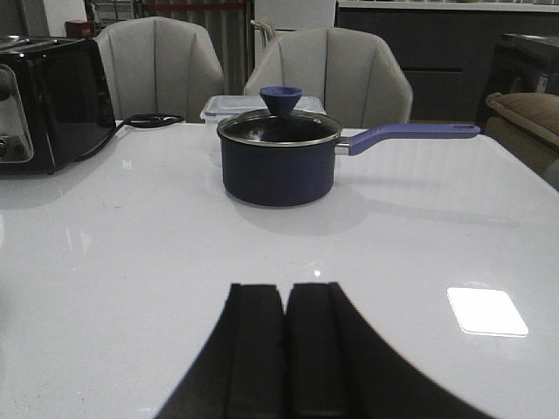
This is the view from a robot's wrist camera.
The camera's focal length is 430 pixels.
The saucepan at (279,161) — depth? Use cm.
The z-distance from the camera to the saucepan at (279,161) is 54.0 cm.
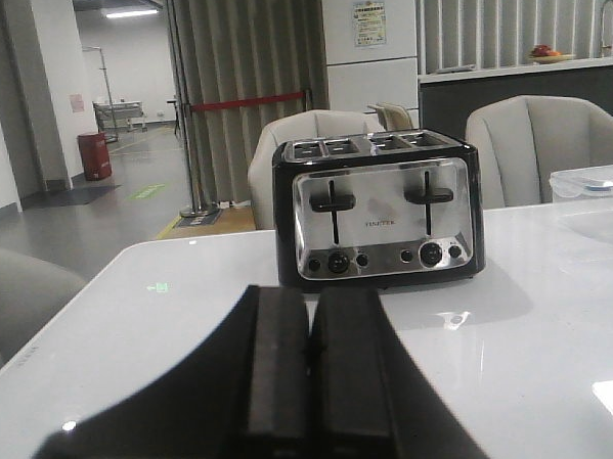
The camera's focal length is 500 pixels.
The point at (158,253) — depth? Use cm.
The z-distance from the camera to the point at (158,253) is 84.7 cm.
